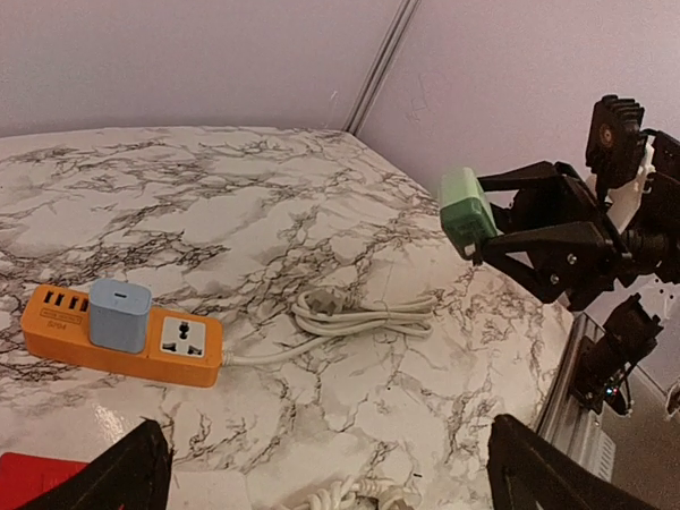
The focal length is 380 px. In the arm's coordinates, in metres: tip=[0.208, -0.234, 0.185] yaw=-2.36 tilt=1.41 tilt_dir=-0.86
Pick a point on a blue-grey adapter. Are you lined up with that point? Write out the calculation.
Blue-grey adapter: pixel (119, 314)
Going straight down, the gripper lands: below the image
Error right in the image ≈ -0.098 m
Error up in the image ≈ 0.109 m
Image right, in the arm's axes = (cos(yaw), sin(yaw)) = (cos(-2.36), sin(-2.36)) = (-0.710, -0.704)
Image up, in the arm's axes = (-sin(yaw), cos(yaw)) = (0.704, -0.710)
Move = error right · image right + error up · image up = -0.098 · (-0.710, -0.704) + 0.109 · (0.704, -0.710) = (0.146, -0.008) m
Goal = tip + move = (0.208, -0.234) + (0.146, -0.008) = (0.354, -0.242) m
Length of the move = √(0.146² + (-0.008)²) = 0.146 m
Lined up (within 0.02 m)? 0.146 ≥ 0.02, so no
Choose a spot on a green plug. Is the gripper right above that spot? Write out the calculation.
Green plug: pixel (468, 211)
Going straight down, the gripper lands: below the image
Error right in the image ≈ 0.077 m
Error up in the image ≈ 0.135 m
Image right, in the arm's axes = (cos(yaw), sin(yaw)) = (cos(-2.36), sin(-2.36)) = (-0.710, -0.704)
Image up, in the arm's axes = (-sin(yaw), cos(yaw)) = (0.704, -0.710)
Move = error right · image right + error up · image up = 0.077 · (-0.710, -0.704) + 0.135 · (0.704, -0.710) = (0.040, -0.150) m
Goal = tip + move = (0.208, -0.234) + (0.040, -0.150) = (0.248, -0.384) m
Length of the move = √(0.040² + (-0.150)²) = 0.155 m
Lined up (within 0.02 m)? 0.155 ≥ 0.02, so no
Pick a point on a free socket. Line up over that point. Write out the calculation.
Free socket: pixel (183, 333)
Going straight down, the gripper lands: below the image
Error right in the image ≈ -0.057 m
Error up in the image ≈ 0.141 m
Image right, in the arm's axes = (cos(yaw), sin(yaw)) = (cos(-2.36), sin(-2.36)) = (-0.710, -0.704)
Image up, in the arm's axes = (-sin(yaw), cos(yaw)) = (0.704, -0.710)
Move = error right · image right + error up · image up = -0.057 · (-0.710, -0.704) + 0.141 · (0.704, -0.710) = (0.140, -0.060) m
Goal = tip + move = (0.208, -0.234) + (0.140, -0.060) = (0.348, -0.294) m
Length of the move = √(0.140² + (-0.060)²) = 0.152 m
Already lined up (within 0.02 m)? 0.152 ≥ 0.02, so no
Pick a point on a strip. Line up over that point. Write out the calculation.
Strip: pixel (187, 356)
Going straight down, the gripper lands: below the image
Error right in the image ≈ -0.049 m
Error up in the image ≈ 0.123 m
Image right, in the arm's axes = (cos(yaw), sin(yaw)) = (cos(-2.36), sin(-2.36)) = (-0.710, -0.704)
Image up, in the arm's axes = (-sin(yaw), cos(yaw)) = (0.704, -0.710)
Move = error right · image right + error up · image up = -0.049 · (-0.710, -0.704) + 0.123 · (0.704, -0.710) = (0.121, -0.053) m
Goal = tip + move = (0.208, -0.234) + (0.121, -0.053) = (0.329, -0.287) m
Length of the move = √(0.121² + (-0.053)²) = 0.132 m
Already lined up (within 0.02 m)? 0.132 ≥ 0.02, so no
